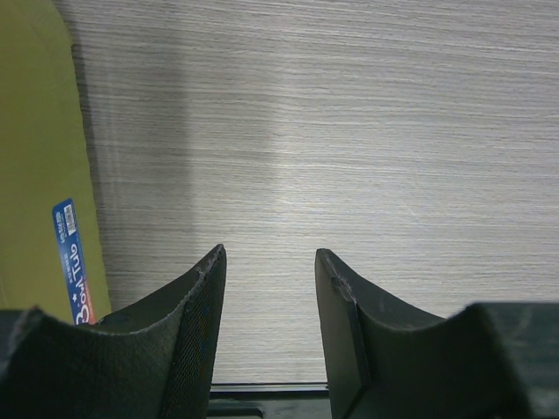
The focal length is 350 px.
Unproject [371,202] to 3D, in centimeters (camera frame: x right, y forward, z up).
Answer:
(8.2, 30.8, 0.6)

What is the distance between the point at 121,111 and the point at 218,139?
78 millimetres

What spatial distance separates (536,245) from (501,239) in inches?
1.55

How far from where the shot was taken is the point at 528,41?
0.932ft

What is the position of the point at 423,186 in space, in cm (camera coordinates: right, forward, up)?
(13.0, 30.9, 2.1)

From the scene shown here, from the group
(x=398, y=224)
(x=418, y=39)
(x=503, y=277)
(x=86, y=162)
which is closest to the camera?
(x=86, y=162)

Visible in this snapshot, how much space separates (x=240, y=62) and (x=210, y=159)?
80 millimetres

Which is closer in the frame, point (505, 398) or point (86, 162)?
point (505, 398)

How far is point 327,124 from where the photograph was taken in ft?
0.941

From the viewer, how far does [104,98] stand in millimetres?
266

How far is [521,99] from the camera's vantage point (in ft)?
0.972

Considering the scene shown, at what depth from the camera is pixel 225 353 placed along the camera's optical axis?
335 millimetres

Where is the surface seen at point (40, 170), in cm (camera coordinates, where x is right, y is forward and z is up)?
(-12.7, 18.2, 2.1)

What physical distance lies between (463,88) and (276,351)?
294 mm

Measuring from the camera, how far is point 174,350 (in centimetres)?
6.9

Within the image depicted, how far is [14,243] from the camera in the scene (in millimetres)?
153

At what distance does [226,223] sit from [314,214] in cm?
7.7

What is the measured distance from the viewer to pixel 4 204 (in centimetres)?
14.8

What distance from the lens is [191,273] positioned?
109 mm

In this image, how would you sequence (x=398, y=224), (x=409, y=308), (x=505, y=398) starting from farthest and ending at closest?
(x=398, y=224) → (x=409, y=308) → (x=505, y=398)

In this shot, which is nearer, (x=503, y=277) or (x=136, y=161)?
(x=136, y=161)

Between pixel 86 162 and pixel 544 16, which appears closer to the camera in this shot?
pixel 86 162

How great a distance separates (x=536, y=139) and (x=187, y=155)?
309 millimetres
